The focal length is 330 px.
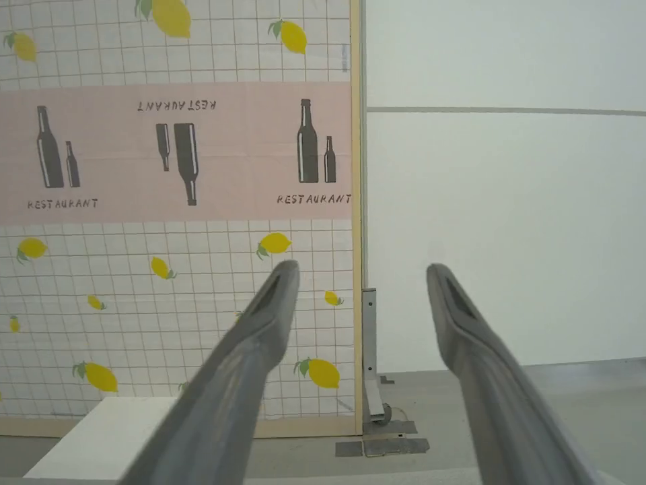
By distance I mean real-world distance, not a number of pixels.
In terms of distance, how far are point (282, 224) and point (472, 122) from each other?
58.3 cm

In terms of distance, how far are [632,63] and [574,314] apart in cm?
73.5

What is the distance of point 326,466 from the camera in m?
0.827

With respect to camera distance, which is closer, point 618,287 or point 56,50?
point 56,50

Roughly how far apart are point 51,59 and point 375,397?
3.790 feet

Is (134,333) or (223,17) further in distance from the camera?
(134,333)

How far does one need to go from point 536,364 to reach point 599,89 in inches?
33.08

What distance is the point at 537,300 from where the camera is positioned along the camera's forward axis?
0.961 m

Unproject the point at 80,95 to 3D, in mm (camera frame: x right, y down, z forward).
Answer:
(-541, -329, 764)

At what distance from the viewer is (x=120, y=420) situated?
32.93 inches

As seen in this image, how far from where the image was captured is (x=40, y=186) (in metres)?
0.812

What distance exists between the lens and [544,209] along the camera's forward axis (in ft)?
2.958

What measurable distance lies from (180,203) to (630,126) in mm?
1217

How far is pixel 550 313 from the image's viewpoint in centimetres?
96.7

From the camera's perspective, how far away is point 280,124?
755 mm

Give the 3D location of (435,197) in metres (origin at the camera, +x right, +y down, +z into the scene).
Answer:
(0.320, -0.129, 0.919)

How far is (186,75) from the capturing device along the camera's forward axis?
74.5 centimetres

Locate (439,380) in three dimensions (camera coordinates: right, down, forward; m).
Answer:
(0.388, 0.460, 1.072)

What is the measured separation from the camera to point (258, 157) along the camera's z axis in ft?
2.531

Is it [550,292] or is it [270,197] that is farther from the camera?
[550,292]

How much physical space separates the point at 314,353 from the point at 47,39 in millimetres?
945
